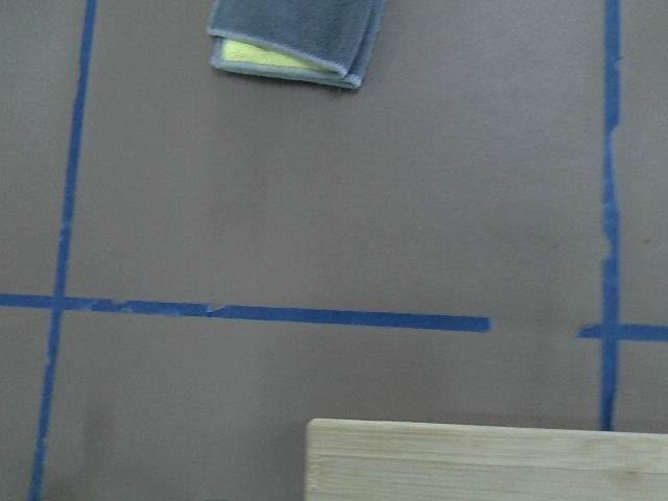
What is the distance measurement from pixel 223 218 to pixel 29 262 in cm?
16.7

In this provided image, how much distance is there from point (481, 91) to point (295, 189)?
5.83 inches

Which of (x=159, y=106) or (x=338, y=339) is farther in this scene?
(x=159, y=106)

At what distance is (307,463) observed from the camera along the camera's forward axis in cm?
31.4

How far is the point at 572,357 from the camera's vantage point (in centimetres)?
30.7

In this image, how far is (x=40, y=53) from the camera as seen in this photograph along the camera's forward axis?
0.409 meters

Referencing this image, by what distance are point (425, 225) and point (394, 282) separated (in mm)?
45

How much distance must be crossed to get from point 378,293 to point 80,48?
321 millimetres

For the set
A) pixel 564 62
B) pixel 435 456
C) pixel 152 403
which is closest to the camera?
pixel 435 456

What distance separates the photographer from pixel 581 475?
0.930 ft

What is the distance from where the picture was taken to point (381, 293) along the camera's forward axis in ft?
1.096

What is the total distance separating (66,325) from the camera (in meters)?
0.375

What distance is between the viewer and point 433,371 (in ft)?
1.055

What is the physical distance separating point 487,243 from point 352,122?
129mm

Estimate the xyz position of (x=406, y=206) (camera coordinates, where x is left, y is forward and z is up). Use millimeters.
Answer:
(-50, 338, 30)

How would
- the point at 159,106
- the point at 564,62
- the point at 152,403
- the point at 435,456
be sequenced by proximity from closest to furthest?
the point at 435,456 → the point at 564,62 → the point at 152,403 → the point at 159,106

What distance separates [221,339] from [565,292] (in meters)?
0.238

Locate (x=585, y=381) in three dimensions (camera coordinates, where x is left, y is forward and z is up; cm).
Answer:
(-15.8, 30.4, -8.4)

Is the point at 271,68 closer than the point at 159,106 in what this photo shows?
Yes

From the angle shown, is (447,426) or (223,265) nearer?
(447,426)

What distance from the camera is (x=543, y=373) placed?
0.309m

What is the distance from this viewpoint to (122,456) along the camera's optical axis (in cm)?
35.4

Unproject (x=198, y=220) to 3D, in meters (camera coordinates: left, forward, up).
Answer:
(0.103, 0.365, 0.021)
